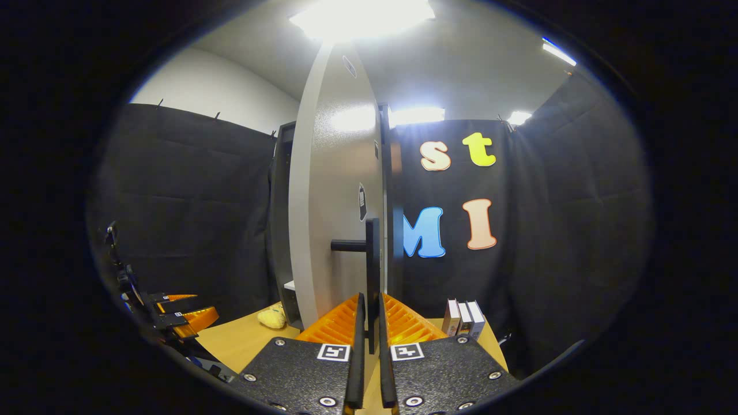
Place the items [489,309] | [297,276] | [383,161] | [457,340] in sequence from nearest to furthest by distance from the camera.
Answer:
1. [457,340]
2. [297,276]
3. [383,161]
4. [489,309]

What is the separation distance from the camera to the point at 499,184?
2.569 feet

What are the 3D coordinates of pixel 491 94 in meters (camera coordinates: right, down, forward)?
(1.428, -1.569, 1.368)

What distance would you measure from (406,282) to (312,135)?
0.928 meters

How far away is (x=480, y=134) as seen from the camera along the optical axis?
2.829 ft

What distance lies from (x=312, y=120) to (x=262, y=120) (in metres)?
2.090

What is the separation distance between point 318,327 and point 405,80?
2.263 metres

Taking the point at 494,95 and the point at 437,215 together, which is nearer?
the point at 437,215

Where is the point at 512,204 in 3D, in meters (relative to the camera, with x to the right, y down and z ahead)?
(0.734, -0.044, 0.739)

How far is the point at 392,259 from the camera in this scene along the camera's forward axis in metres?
0.452

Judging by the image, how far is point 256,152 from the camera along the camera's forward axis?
1.151m

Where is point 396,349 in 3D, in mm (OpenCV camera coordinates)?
(13, 74, 63)

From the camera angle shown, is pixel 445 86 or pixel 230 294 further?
pixel 445 86

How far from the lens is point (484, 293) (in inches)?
28.71

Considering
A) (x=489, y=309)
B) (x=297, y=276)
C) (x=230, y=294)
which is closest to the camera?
(x=297, y=276)

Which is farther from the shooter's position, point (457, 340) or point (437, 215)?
point (437, 215)

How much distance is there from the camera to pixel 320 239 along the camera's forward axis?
12.8 cm

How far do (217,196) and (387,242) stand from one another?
1.288 m

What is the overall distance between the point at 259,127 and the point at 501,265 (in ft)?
7.903

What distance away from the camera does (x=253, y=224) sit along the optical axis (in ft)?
3.446

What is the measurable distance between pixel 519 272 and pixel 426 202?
65.5 centimetres

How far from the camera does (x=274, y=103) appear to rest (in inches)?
64.81

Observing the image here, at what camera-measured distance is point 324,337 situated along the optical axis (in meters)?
0.080
